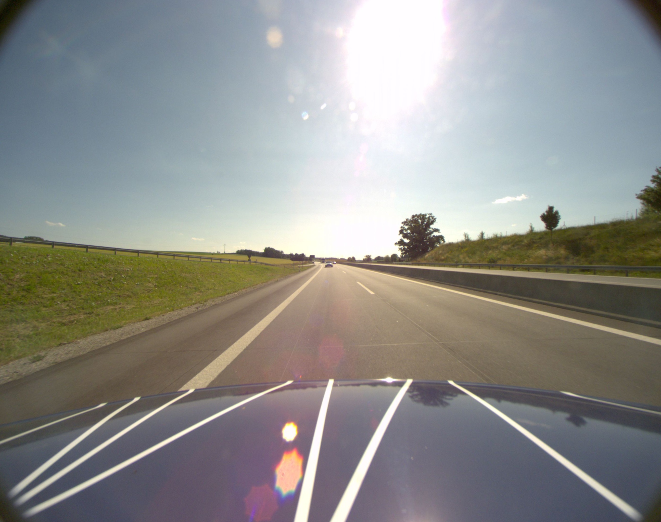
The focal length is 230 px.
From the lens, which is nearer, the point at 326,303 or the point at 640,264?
the point at 326,303

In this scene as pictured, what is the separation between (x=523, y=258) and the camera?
31.1 metres

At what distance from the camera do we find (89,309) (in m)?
8.76

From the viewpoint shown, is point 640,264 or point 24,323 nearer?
point 24,323

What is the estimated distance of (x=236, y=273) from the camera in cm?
2479

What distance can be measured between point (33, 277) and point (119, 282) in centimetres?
282

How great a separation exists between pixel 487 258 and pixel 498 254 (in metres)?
1.70

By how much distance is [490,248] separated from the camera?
40919mm

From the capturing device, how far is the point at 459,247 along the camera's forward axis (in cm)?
5267

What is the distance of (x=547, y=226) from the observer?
30258mm

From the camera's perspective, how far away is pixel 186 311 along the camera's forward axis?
864 centimetres

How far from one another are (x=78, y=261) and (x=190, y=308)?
750cm

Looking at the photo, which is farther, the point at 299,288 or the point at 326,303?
the point at 299,288

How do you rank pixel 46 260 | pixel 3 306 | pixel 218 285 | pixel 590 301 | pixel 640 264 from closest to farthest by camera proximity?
pixel 590 301 → pixel 3 306 → pixel 46 260 → pixel 218 285 → pixel 640 264

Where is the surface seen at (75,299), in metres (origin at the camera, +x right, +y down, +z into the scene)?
(-9.93, 1.37, 8.99)

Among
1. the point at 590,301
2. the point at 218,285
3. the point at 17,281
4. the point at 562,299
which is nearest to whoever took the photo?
the point at 590,301

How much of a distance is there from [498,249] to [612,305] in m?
39.9

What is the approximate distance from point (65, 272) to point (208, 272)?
9.95 m

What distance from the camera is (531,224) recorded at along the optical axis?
40.1 meters

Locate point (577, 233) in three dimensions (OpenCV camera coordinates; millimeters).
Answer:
(30005, -3652, 28303)

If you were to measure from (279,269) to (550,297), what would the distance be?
41.5 metres

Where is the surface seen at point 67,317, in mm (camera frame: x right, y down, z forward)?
(-8902, 1824, 7806)

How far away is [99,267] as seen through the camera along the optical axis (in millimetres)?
11706
